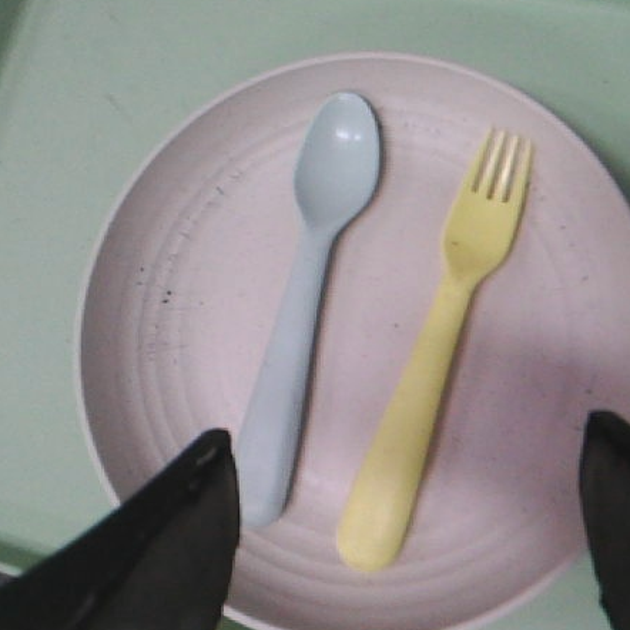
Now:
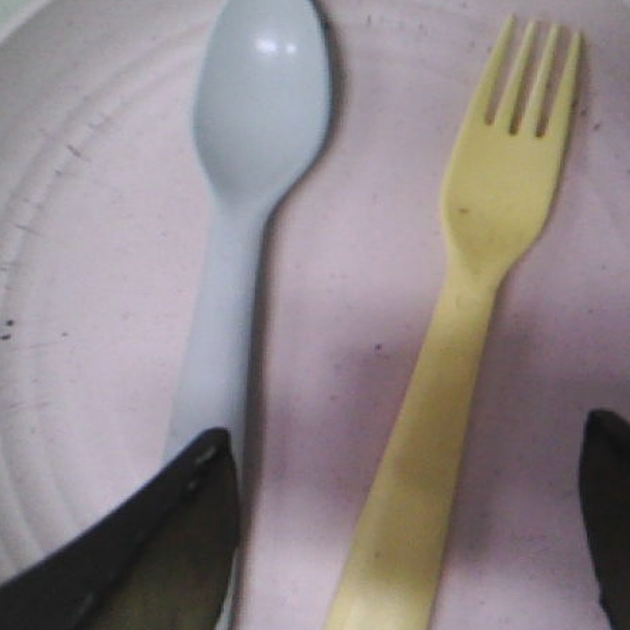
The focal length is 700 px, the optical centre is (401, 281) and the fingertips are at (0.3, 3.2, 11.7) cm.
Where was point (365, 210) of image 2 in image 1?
[394, 239]
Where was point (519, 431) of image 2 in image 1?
[481, 386]
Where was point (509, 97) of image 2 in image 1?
[488, 176]
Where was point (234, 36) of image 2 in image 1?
[324, 128]
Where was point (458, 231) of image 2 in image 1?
[451, 255]
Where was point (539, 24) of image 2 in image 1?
[507, 134]
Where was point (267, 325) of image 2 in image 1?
[327, 306]
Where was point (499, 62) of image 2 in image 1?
[482, 154]
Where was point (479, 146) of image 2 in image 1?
[467, 204]
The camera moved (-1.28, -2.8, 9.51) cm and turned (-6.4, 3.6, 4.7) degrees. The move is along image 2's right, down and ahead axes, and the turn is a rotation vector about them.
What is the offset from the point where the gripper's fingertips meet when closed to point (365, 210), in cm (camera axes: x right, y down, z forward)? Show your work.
Same point in image 1: (394, 239)
Lens distortion: small
Without the rotation = (394, 239) rotated by (6.4, -3.6, -4.7) degrees = (343, 162)
Disparity in y = 162 - 210 = -48 px
Pixels from centre = 162 - 281 = -119 px
Depth = (focal length * move down - pixels from centre * move ahead) / disparity = (700 * (-2.8) - (-119) * 9.51) / (-48) = (-1960 - (-1131.69)) / (-48) = -828.31 / (-48) = 17.3 cm
Right of the camera = (x - centre x) * depth / focal length = (365 - 401) * 17.3 / 700 = -0.9 cm
Down from the camera = (y - centre y) * depth / focal length = (210 - 281) * 17.3 / 700 = -1.8 cm
Offset = (right, down, depth) - fingertips = (-0.9, -1.8, 17.3) - (0.3, 3.2, 11.7) = (-1.2, -5.0, 5.6) cm
If I closed now, would that point be between the fingertips? no
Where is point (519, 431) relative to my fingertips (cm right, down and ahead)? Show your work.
Same point in image 1: (481, 386)
Lens distortion: small
Without the rotation = (481, 386) rotated by (6.4, -3.6, -4.7) degrees = (441, 302)
Disparity in y = 302 - 431 = -129 px
Pixels from centre = 302 - 281 = 21 px
Depth = (focal length * move down - pixels from centre * move ahead) / disparity = (700 * (-2.8) - 21 * 9.51) / (-129) = (-1960 - 199.71) / (-129) = -2159.71 / (-129) = 16.7 cm
Right of the camera = (x - centre x) * depth / focal length = (519 - 401) * 16.7 / 700 = 2.8 cm
Down from the camera = (y - centre y) * depth / focal length = (431 - 281) * 16.7 / 700 = 3.6 cm
Offset = (right, down, depth) - fingertips = (2.8, 3.6, 16.7) - (0.3, 3.2, 11.7) = (2.5, 0.4, 5.0) cm
If I closed now, would that point be between the fingertips? no
